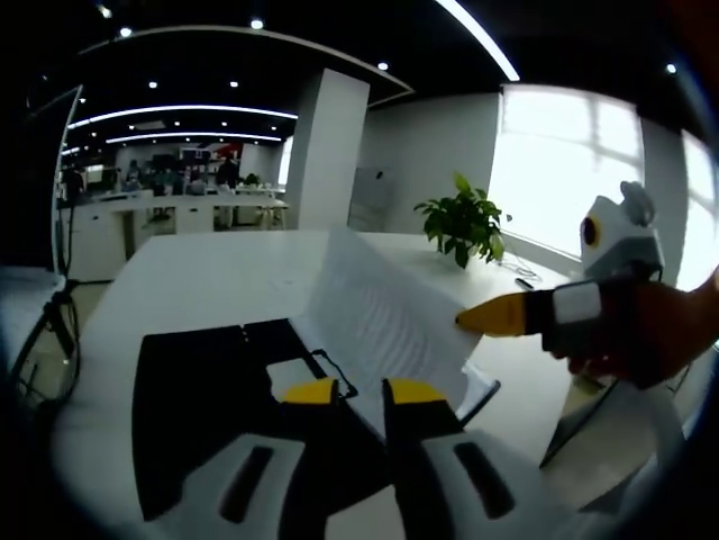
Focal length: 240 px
<question>Point <351, 141> — depth, in feet? Answer in a sentence.</question>
<answer>Point <351, 141> sits about 9.2 feet away.</answer>
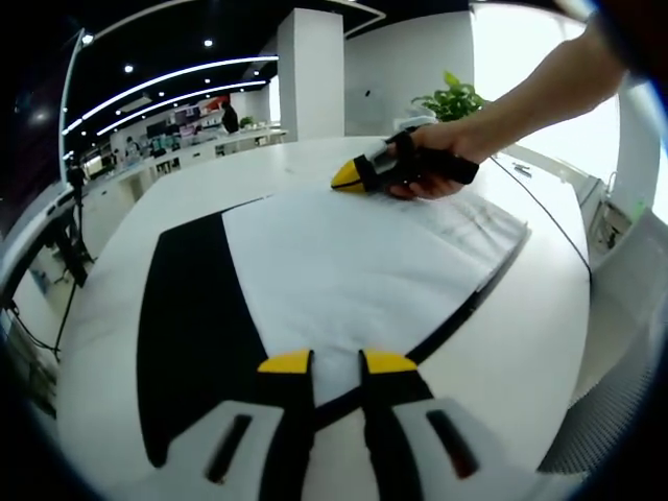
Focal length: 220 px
<question>Point <352, 419> — depth, in feet? Answer in a sentence.</question>
<answer>Point <352, 419> sits about 0.3 feet away.</answer>
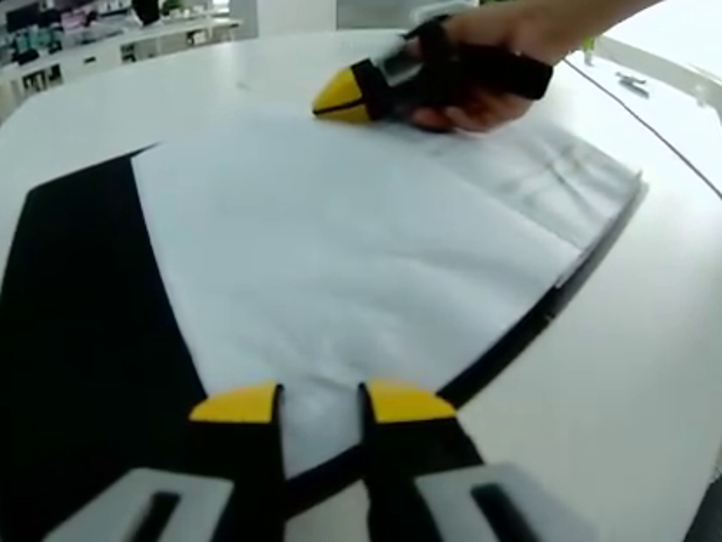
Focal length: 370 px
<question>Point <182, 394> — depth, in feet? Answer in a sentence.</question>
<answer>Point <182, 394> sits about 0.4 feet away.</answer>
